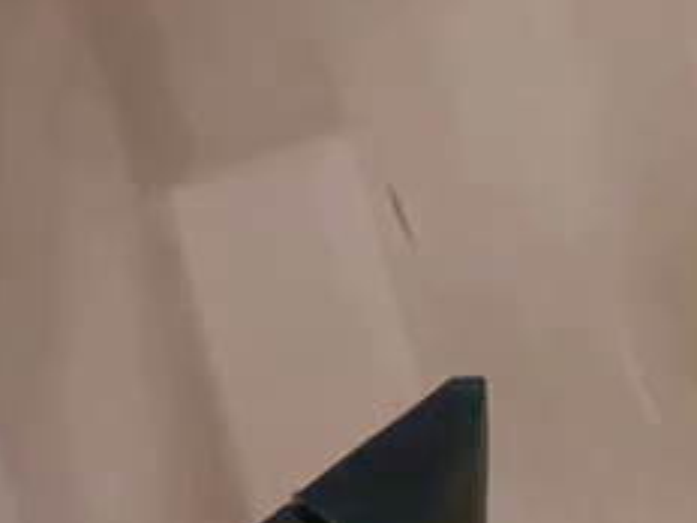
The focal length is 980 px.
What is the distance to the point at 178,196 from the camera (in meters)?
0.207

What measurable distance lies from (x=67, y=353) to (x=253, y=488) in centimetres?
4.8

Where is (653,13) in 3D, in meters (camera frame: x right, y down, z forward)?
(0.058, -0.047, 0.178)

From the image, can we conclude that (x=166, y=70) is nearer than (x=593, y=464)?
No

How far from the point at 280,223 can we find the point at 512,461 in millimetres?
65

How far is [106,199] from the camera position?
21.2 centimetres

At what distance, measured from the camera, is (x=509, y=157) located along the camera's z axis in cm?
18.6

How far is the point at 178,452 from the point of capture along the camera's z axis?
20.6cm

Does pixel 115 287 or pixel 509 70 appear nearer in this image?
pixel 509 70

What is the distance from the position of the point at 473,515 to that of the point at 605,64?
11.4 centimetres

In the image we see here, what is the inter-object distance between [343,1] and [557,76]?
0.045 m

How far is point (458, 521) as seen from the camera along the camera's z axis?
8.4cm

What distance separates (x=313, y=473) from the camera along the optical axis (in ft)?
0.648

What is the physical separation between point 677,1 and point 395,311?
80 mm

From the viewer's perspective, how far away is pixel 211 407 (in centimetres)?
20.4

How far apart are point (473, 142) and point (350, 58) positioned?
30mm

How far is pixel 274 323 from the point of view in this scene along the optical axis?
0.658 feet

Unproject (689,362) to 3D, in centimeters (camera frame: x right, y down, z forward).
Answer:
(6.4, 1.9, 17.5)

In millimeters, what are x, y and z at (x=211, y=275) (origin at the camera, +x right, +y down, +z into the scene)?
(-26, 3, 205)

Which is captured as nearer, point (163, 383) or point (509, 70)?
point (509, 70)

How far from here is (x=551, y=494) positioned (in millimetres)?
183
